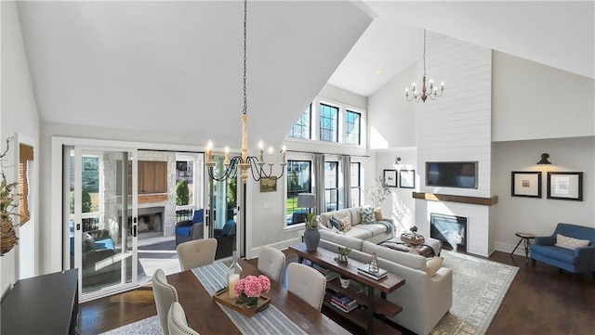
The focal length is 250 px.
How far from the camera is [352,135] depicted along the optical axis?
7.70m

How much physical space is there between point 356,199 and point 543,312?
4793mm

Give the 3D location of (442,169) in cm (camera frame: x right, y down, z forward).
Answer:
(357, 5, 616)

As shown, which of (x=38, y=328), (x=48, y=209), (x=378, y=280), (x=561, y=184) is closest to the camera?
(x=38, y=328)

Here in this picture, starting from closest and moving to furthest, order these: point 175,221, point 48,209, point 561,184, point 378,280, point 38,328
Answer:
point 38,328, point 378,280, point 48,209, point 561,184, point 175,221

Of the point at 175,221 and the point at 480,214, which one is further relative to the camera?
the point at 175,221

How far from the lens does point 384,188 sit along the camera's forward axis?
24.8 ft

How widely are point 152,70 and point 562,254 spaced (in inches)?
278

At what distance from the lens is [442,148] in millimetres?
6117

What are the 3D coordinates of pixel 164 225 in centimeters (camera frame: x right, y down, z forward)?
(-364, 157, 680)

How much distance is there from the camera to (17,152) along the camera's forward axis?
7.29 feet

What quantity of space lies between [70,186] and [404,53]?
23.5 ft

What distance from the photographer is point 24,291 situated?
84.7 inches

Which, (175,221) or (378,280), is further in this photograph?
(175,221)

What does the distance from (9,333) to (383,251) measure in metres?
3.34

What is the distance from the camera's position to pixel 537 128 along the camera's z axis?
4.89 m

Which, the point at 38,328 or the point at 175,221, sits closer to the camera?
the point at 38,328

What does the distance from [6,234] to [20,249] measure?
196 centimetres

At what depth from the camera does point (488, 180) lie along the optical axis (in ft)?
18.0

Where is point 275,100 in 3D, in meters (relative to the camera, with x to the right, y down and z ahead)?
(-0.38, -1.18, 4.39)

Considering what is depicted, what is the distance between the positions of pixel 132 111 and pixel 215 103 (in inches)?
44.7

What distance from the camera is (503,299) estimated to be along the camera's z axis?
3.69 m

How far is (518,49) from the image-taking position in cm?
279
